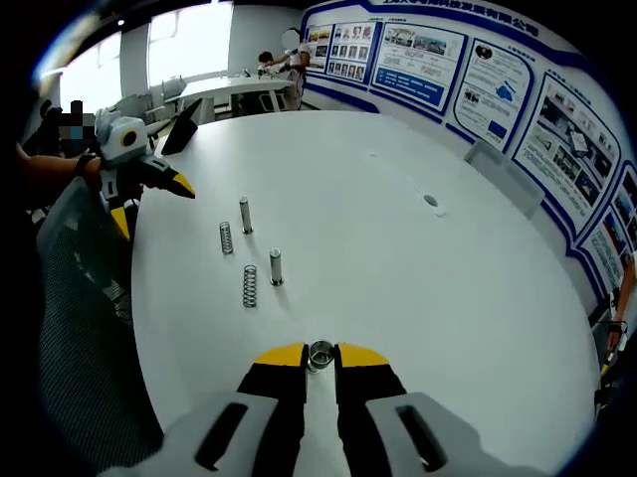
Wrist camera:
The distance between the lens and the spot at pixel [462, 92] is 130 centimeters.
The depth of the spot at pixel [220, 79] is 212 centimeters.
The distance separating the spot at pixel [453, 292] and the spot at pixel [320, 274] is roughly 21 centimeters.
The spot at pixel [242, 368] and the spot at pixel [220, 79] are 356 centimeters apart.
